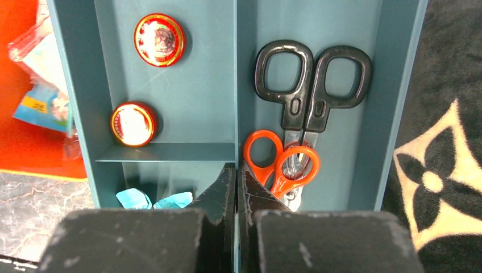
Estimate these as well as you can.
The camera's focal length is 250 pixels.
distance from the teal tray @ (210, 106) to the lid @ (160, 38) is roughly 4.3 centimeters
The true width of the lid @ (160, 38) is 2.4 centimeters.
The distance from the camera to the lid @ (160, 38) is 12.1 centimeters.
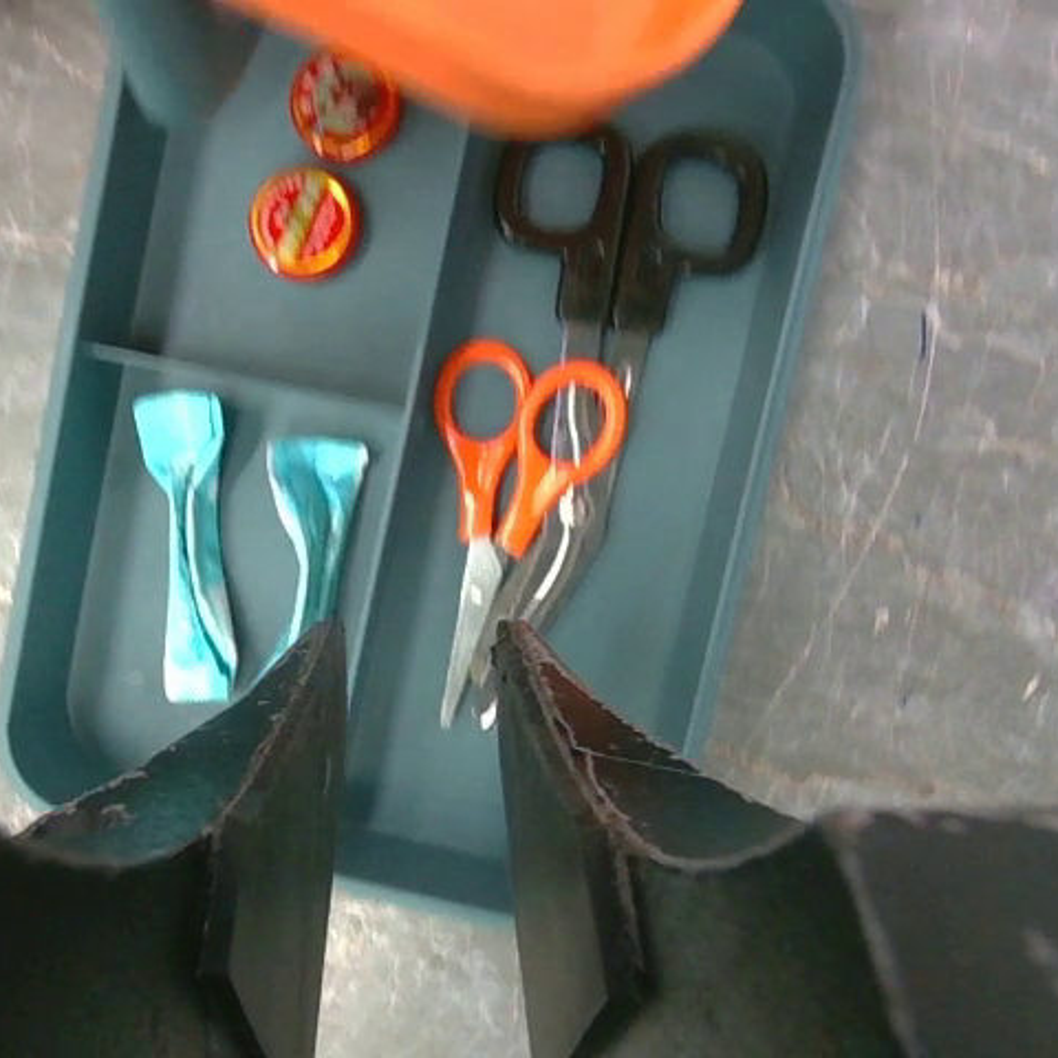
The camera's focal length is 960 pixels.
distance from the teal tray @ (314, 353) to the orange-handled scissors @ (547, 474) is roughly 6.4 centimeters
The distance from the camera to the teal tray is 23.2 centimeters.
